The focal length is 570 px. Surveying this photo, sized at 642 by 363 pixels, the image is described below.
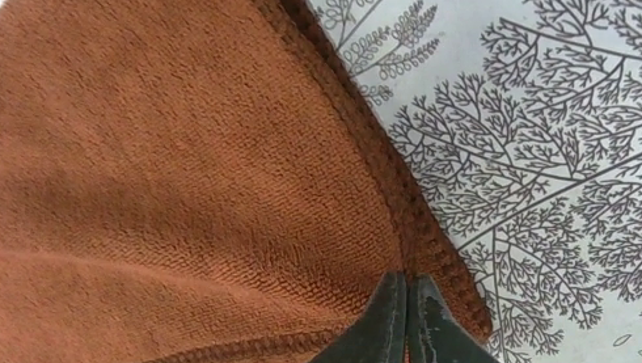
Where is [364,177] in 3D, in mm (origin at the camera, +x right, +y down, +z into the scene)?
(12, -1, 153)

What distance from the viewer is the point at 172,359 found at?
7.80 inches

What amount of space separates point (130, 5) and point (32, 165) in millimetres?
66

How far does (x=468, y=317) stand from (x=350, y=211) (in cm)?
4.7

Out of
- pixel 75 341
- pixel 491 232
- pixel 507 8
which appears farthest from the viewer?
pixel 75 341

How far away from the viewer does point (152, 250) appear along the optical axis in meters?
0.184

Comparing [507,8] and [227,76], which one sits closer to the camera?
[507,8]

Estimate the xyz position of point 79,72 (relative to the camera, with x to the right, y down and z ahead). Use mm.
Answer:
(-69, -31, 180)

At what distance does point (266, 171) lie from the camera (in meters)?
0.163

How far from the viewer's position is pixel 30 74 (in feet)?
0.613

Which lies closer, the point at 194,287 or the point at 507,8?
the point at 507,8

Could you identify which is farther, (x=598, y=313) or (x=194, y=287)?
(x=194, y=287)

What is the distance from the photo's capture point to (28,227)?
0.671ft

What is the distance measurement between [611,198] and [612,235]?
0.41 inches

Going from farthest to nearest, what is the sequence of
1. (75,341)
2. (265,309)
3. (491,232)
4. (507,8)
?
(75,341)
(265,309)
(491,232)
(507,8)

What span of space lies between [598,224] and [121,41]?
0.139 metres

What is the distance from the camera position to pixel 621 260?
13.8 cm

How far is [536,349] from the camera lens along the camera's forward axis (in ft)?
0.519

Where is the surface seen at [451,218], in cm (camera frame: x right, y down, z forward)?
(3.7, 1.0, 15.6)

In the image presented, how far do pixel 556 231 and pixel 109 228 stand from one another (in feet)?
0.446

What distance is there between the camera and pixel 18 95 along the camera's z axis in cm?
19.1

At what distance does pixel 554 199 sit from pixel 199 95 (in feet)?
0.330

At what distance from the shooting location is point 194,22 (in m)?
0.161
